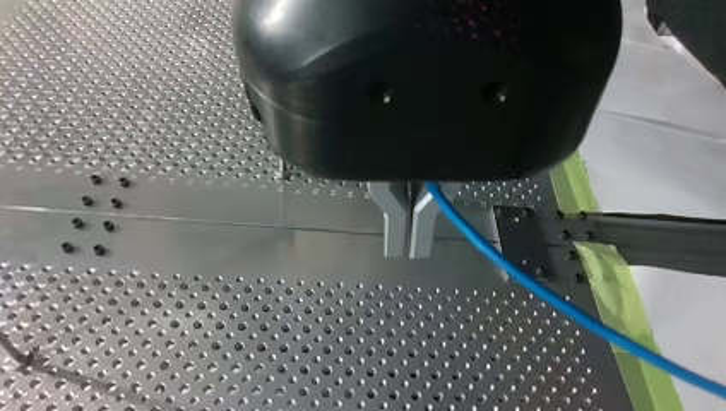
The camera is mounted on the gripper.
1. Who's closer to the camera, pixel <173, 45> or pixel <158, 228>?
pixel <158, 228>
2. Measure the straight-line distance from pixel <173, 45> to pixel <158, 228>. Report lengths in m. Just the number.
0.323
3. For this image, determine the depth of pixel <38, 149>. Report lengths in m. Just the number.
0.585
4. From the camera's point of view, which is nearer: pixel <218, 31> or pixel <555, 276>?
pixel <555, 276>
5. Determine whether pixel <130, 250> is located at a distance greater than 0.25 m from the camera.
Yes.
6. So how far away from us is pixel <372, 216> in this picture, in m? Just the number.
0.586
